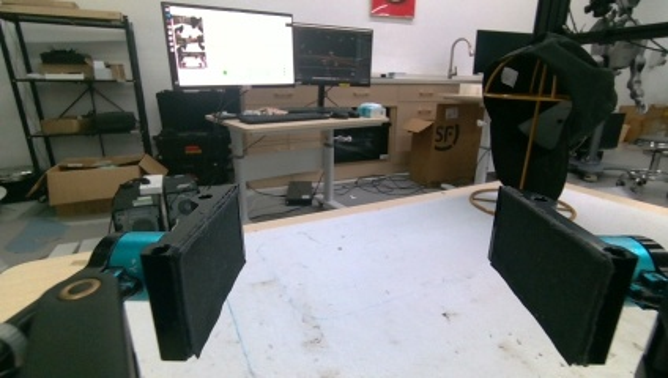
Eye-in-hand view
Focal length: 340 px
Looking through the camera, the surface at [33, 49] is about 2.46 metres away.
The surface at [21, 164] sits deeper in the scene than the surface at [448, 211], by 1.90 metres.
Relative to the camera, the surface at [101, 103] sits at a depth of 2.69 metres.
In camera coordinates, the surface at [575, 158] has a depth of 3.36 metres.
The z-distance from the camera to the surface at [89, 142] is 2.66 metres.
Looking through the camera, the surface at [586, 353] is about 0.07 metres away.
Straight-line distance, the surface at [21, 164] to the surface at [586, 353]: 3.30 metres.
